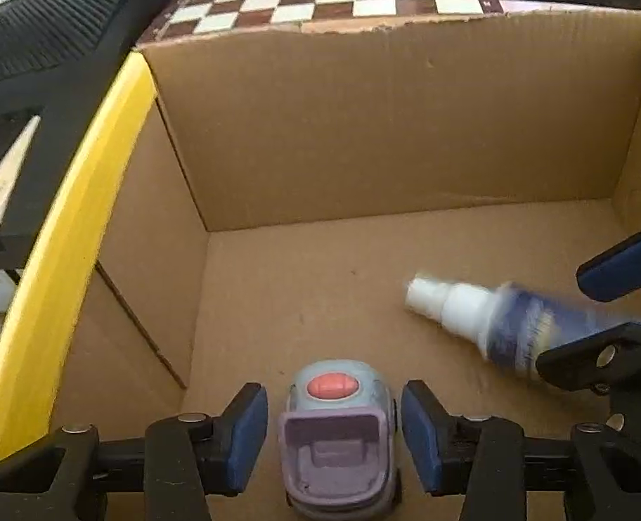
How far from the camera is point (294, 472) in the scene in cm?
15.9

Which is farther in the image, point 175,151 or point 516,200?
point 516,200

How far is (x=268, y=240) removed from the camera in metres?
0.277

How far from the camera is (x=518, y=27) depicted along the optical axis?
0.190 m

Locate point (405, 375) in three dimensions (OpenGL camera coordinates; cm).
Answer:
(3.6, -4.8, -21.7)

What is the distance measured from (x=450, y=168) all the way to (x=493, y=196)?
32 millimetres

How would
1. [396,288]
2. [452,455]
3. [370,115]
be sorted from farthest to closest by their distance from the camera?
[396,288] → [370,115] → [452,455]

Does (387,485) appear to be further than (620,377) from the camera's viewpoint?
Yes

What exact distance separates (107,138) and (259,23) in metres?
0.237

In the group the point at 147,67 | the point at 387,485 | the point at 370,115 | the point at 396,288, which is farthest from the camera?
the point at 396,288

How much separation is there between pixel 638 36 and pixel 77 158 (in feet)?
0.750

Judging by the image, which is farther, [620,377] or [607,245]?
[607,245]

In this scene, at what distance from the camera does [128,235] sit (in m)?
0.182

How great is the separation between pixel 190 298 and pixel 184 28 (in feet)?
0.805

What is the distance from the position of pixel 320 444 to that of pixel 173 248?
0.370ft

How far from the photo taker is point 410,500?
182mm

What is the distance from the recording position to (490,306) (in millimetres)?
196

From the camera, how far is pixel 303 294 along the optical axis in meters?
0.253

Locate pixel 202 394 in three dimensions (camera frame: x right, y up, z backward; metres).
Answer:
(-0.053, -0.059, -0.225)

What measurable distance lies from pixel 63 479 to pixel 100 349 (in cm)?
8.4

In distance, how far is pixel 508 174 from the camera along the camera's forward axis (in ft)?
0.824

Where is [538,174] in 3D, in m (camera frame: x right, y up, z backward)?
(0.112, 0.045, -0.251)

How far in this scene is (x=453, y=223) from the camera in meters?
0.268
